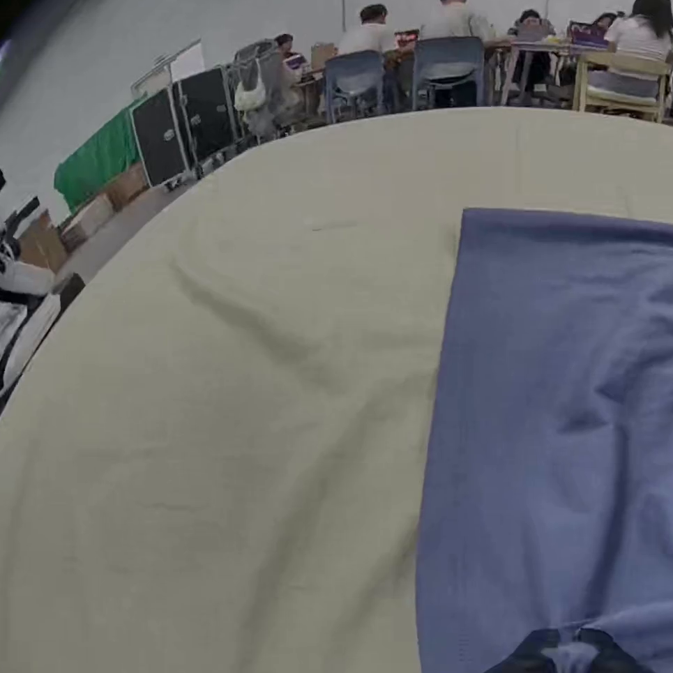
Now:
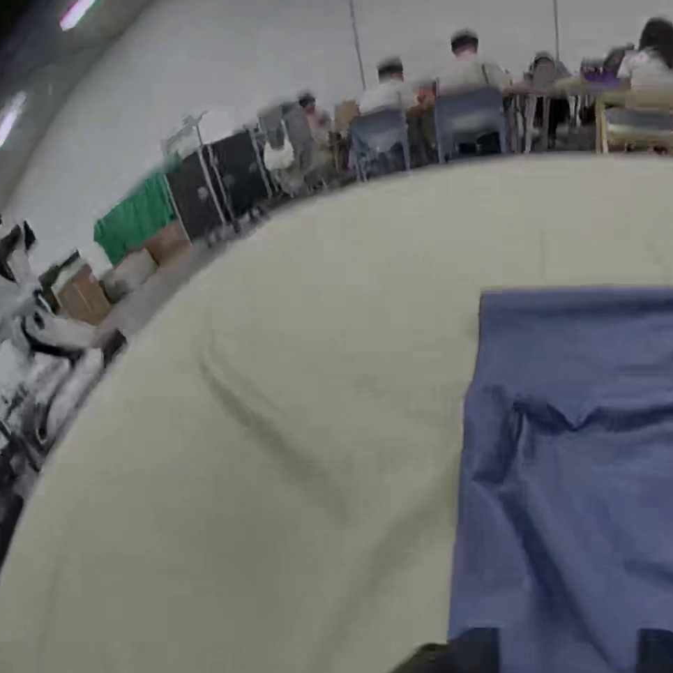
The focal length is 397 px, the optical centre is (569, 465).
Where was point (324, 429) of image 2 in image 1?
[310, 317]
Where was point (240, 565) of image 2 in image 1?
[219, 436]
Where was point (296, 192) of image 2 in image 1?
[263, 135]
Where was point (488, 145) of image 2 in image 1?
[464, 95]
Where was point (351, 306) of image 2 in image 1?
[335, 221]
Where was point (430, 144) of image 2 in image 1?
[405, 92]
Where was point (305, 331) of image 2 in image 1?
[288, 241]
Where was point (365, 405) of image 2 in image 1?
[351, 297]
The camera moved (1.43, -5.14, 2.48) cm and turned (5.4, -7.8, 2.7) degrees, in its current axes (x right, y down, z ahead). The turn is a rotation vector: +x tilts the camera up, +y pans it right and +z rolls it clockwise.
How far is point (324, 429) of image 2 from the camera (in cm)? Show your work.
In image 1: (310, 317)
Lens distortion: too large to triangulate
Depth by eye ≈ 24.9 cm
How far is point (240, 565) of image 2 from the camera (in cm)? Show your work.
In image 1: (219, 436)
Lens distortion: too large to triangulate
Depth by eye ≈ 18.4 cm
